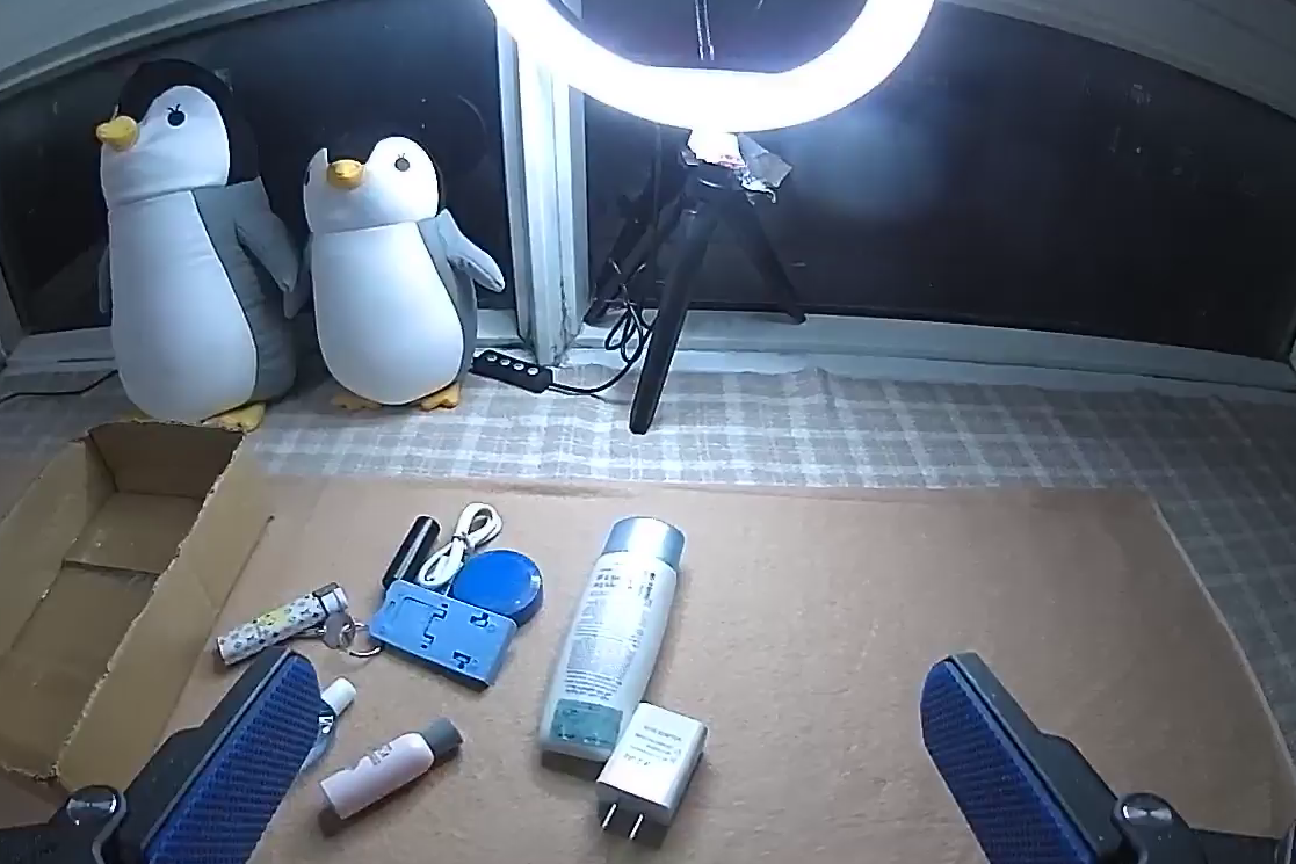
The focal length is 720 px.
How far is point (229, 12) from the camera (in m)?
0.42
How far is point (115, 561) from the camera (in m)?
0.40
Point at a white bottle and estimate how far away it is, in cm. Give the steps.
Location: (610, 650)
Edges: (573, 625), (657, 653)
Span in pixels = sqrt((657 - 573)^2 + (653 - 625)^2) = 89 px
Physical span ≈ 4.4 cm
Depth = focal length * physical span / span in pixels = 720 * 4.4 / 89 = 35.6 cm
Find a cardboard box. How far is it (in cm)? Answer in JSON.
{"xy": [56, 660], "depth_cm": 33.3}
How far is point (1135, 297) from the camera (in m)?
0.57
